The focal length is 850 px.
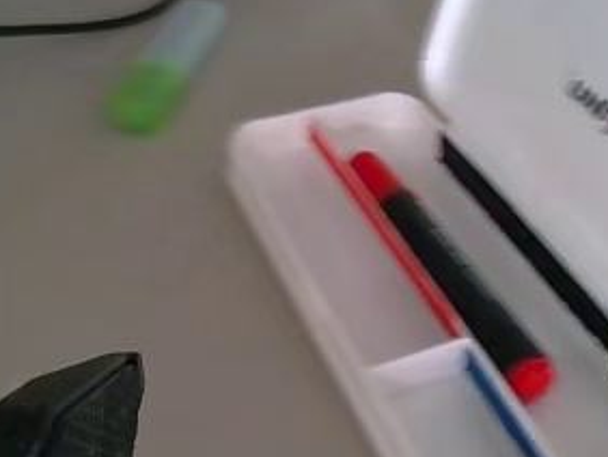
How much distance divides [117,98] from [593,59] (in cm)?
19.8

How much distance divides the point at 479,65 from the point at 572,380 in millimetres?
131

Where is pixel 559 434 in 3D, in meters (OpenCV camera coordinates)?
(0.077, 0.062, 0.250)

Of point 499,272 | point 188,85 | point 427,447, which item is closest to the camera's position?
point 427,447

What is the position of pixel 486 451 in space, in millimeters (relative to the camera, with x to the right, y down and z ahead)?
(53, 65, 244)

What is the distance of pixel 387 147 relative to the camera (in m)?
0.357

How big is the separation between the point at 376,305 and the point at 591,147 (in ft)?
0.289

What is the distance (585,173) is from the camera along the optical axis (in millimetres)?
287

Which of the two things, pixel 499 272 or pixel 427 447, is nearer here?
pixel 427 447

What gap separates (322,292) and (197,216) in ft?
0.211

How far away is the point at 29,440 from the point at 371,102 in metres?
0.302

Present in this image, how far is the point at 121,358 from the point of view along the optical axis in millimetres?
98

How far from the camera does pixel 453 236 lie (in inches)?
12.51

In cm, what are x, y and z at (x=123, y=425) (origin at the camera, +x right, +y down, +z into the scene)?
(-2.0, 2.2, 9.5)

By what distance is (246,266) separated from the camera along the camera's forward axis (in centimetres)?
31.0

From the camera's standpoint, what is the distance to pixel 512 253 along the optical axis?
309 mm

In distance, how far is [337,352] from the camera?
26.2cm

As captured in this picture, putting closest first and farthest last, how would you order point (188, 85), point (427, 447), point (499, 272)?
point (427, 447), point (499, 272), point (188, 85)

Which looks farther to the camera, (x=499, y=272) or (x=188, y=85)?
(x=188, y=85)

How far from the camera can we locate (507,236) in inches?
12.22

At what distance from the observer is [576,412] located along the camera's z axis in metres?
0.256
